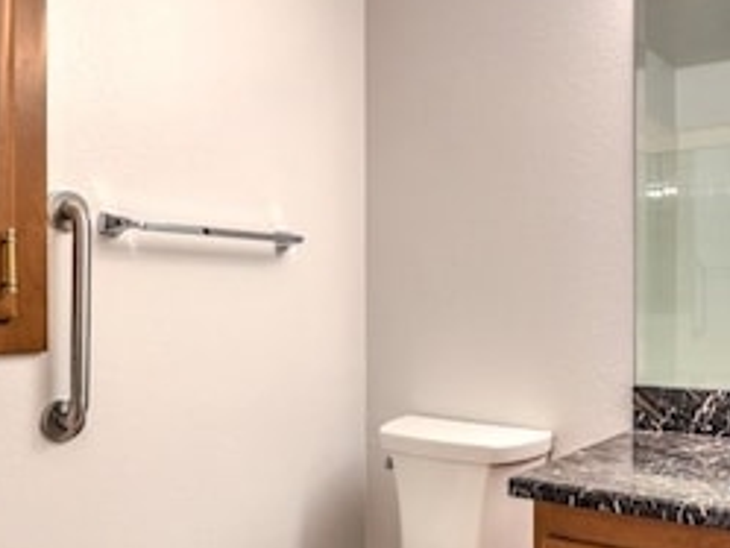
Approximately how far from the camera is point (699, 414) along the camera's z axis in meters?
1.68

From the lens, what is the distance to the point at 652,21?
1.85 meters

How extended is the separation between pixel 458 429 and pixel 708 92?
3.37 feet

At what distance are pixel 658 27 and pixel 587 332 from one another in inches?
29.3

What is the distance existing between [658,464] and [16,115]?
1.38m

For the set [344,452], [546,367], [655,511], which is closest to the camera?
[655,511]

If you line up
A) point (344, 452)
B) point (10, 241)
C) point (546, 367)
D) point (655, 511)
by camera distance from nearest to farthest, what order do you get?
point (655, 511) → point (10, 241) → point (546, 367) → point (344, 452)

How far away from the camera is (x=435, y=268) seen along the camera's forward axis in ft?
7.27

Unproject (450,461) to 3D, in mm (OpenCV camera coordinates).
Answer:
(219, 464, 1913)

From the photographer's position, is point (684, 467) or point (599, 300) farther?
point (599, 300)

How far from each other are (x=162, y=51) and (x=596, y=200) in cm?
105

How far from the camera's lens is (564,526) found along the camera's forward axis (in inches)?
50.5

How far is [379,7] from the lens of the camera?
7.88 ft

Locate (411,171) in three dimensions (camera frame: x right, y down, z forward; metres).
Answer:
(0.15, -0.28, 2.29)

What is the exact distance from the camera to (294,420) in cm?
219

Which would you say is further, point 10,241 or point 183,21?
point 183,21

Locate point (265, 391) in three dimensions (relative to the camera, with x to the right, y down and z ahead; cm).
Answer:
(-24, 31, 212)

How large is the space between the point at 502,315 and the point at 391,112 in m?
0.69

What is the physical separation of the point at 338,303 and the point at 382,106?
579mm

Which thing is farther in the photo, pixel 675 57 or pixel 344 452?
pixel 344 452

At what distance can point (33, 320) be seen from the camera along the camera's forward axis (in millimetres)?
1694

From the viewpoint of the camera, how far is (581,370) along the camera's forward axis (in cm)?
189

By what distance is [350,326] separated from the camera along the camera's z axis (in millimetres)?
2349
